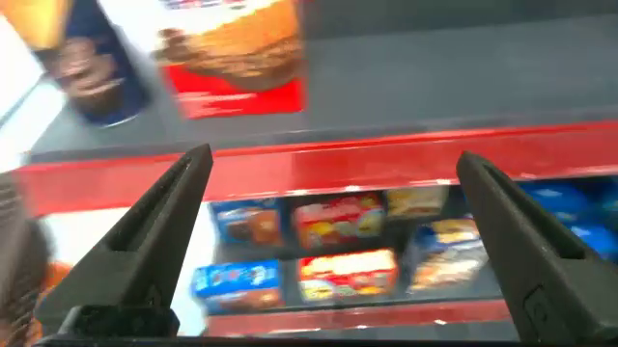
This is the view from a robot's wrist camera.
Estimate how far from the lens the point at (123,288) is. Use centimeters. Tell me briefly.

Relative to the camera, the point at (123,288) sits at a depth of 6.8 centimeters.

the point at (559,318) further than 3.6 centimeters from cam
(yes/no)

Yes

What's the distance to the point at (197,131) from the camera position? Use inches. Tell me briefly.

From the viewpoint of this photo, the point at (197,131) is 9.3 inches away.

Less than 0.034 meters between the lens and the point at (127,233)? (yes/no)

No

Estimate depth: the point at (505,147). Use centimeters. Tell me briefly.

The range from the camera to the point at (505,147) is 22.4 centimeters.

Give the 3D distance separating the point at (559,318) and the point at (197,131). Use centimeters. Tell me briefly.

Measured point to point, the point at (559,318) and the point at (197,131) are 22.8 centimeters apart.

